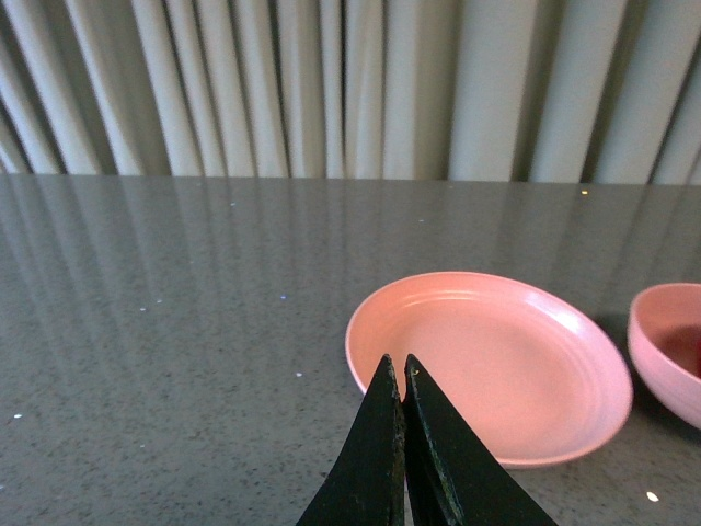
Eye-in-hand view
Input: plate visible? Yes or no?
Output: yes
